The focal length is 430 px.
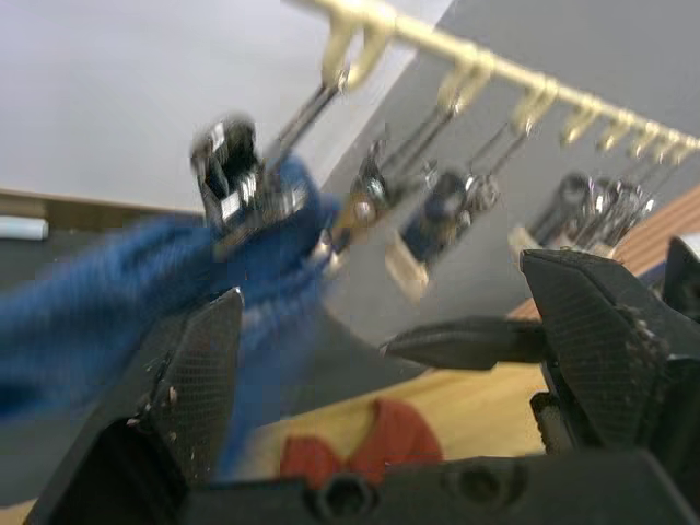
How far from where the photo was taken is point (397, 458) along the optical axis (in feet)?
1.099

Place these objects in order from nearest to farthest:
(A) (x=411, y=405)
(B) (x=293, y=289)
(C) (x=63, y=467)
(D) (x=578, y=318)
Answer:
(C) (x=63, y=467), (D) (x=578, y=318), (B) (x=293, y=289), (A) (x=411, y=405)

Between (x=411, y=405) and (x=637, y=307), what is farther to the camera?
(x=411, y=405)

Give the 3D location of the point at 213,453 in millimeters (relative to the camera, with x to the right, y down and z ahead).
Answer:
(-26, 37, 83)

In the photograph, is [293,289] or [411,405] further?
[411,405]

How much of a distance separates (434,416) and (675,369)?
14.50 inches

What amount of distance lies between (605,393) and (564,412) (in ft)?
0.301

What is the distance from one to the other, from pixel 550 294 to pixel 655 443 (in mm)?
37

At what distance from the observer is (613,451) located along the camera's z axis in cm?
5.4

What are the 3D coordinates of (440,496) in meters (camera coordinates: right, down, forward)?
(0.011, 0.029, 0.053)

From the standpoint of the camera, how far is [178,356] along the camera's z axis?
0.243 ft

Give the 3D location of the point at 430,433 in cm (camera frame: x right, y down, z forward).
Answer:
(6.9, 14.4, 36.6)

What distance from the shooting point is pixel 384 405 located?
0.374m

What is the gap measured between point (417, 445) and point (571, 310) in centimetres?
29.7

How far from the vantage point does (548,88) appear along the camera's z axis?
0.226 m

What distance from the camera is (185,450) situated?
0.071 m

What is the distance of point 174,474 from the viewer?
69mm

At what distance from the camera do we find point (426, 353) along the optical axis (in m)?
0.187

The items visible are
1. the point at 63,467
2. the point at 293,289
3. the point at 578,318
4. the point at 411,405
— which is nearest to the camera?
the point at 63,467

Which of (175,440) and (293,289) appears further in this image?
(293,289)

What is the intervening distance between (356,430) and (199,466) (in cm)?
29.1

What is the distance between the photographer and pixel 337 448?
328mm
